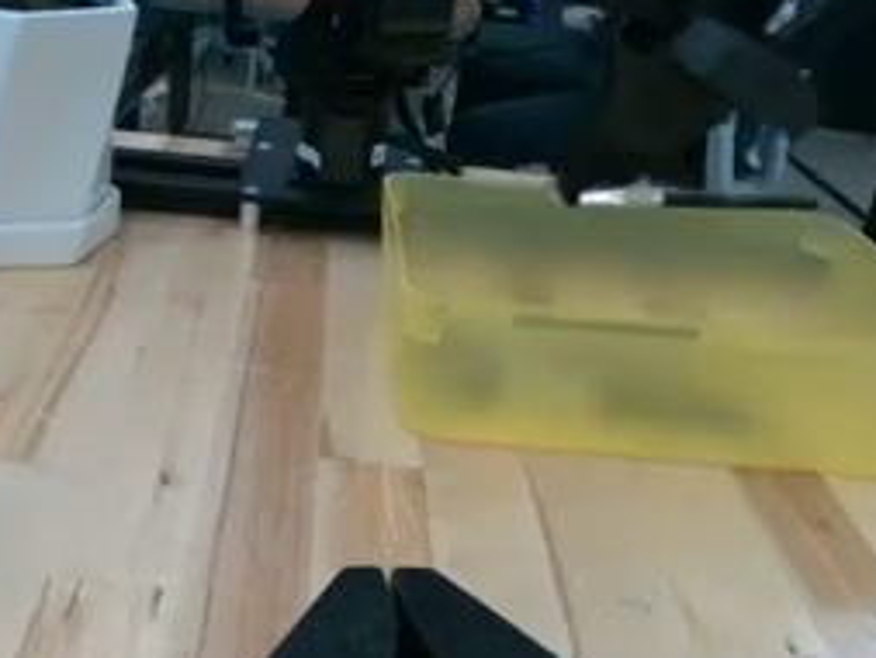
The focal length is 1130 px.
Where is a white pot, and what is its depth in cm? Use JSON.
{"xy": [1, 81], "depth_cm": 56.0}
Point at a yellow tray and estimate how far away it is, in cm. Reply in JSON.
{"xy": [656, 368], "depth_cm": 47.2}
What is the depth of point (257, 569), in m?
0.393
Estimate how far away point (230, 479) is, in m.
0.443
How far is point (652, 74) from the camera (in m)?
0.478
